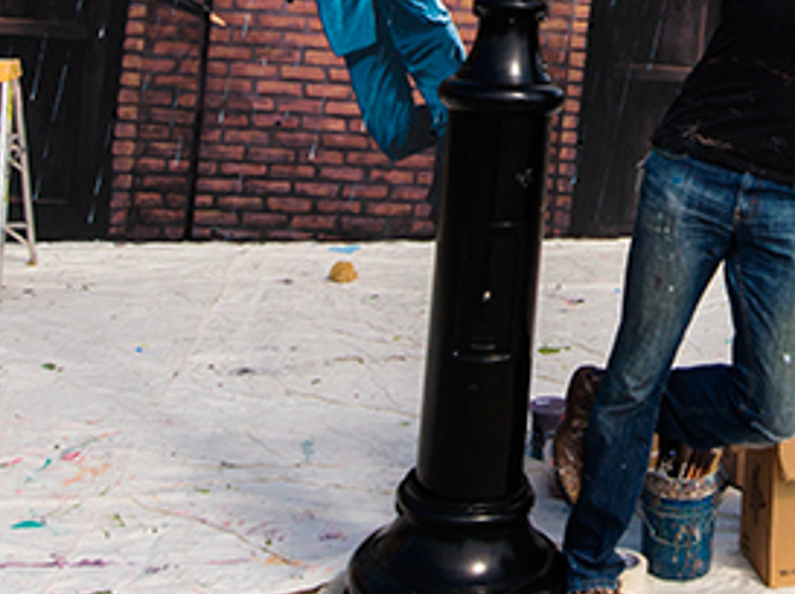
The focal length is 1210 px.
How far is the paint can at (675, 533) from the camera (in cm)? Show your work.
Edge pixels: (680, 477), (680, 582)
Actual size ≈ 30.5 cm
Apparent size = 582 - 477 = 105 px
Distance from the camera = focal length · actual size / apparent size = 1210 · 30.5 / 105 = 351.5 cm
